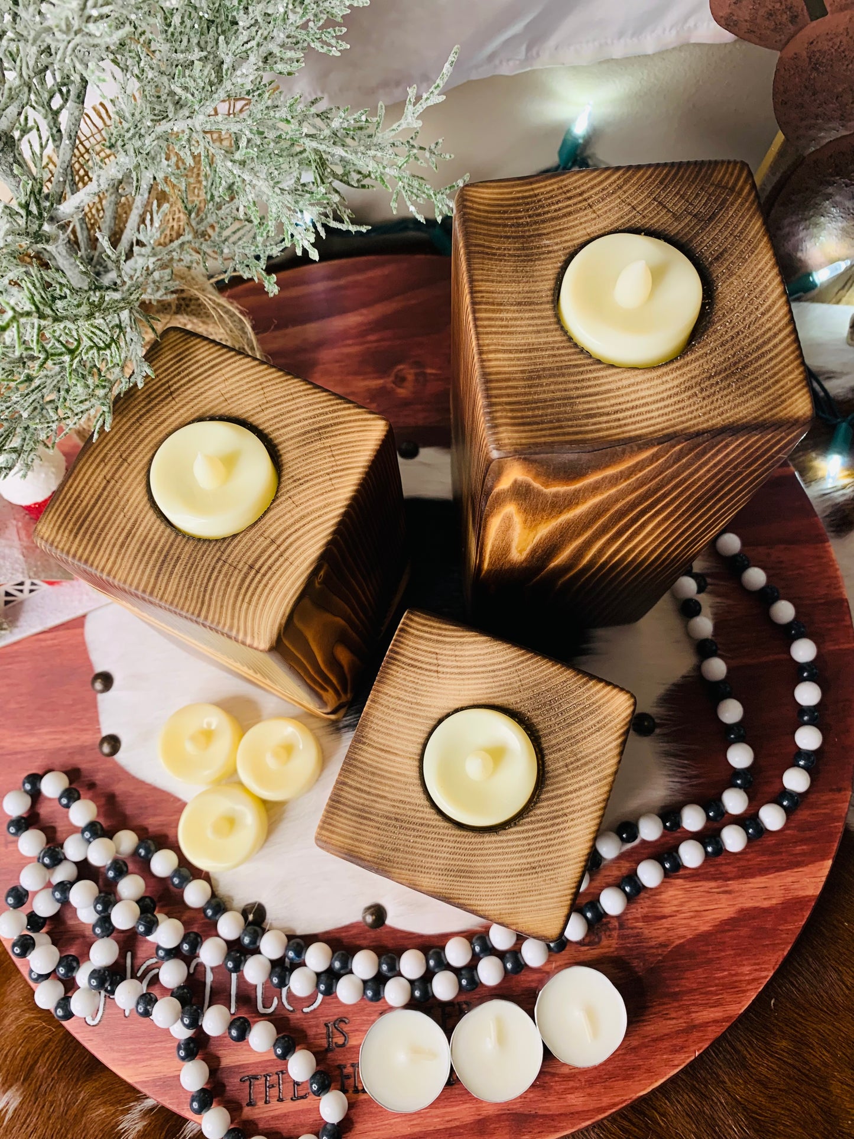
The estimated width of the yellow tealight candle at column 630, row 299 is 38 mm.
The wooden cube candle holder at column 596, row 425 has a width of 105 mm.
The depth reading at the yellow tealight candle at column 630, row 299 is 295 mm.
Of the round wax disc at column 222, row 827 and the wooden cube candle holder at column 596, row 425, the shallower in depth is the wooden cube candle holder.
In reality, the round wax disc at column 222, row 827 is 37 mm wide.
